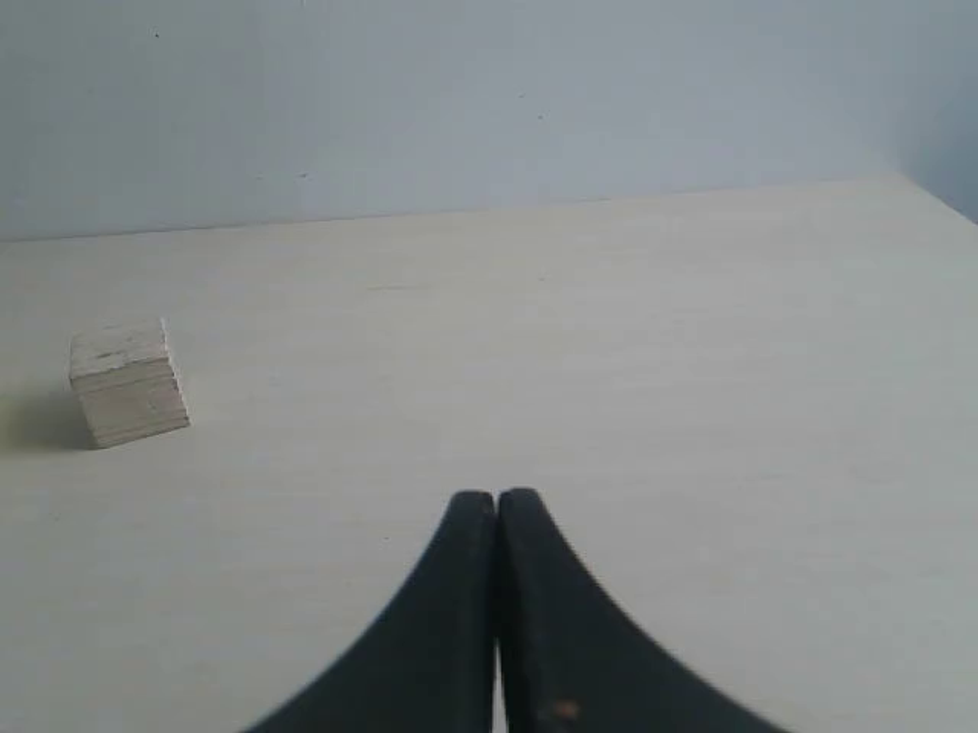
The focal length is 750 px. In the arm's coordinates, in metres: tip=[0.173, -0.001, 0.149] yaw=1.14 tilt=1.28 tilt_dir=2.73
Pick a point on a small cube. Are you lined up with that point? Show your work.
Small cube: at (127, 384)
Spot straight below the gripper: below the image
Gap right in the image ~ -0.202 m
Gap up in the image ~ 0.238 m
Image right, in the arm's axes = (cos(yaw), sin(yaw)) = (cos(1.14), sin(1.14)) = (0.418, 0.909)
Image up, in the arm's axes = (-sin(yaw), cos(yaw)) = (-0.909, 0.418)
Move = gap right * image right + gap up * image up = -0.202 * (0.418, 0.909) + 0.238 * (-0.909, 0.418) = (-0.301, -0.084) m
Target = tip + move = (0.173, -0.001) + (-0.301, -0.084) = (-0.128, -0.085) m
Length of the move = sqrt((-0.301)**2 + (-0.084)**2) = 0.313 m
Lined up (within 0.02 m)? 0.313 >= 0.02, so no
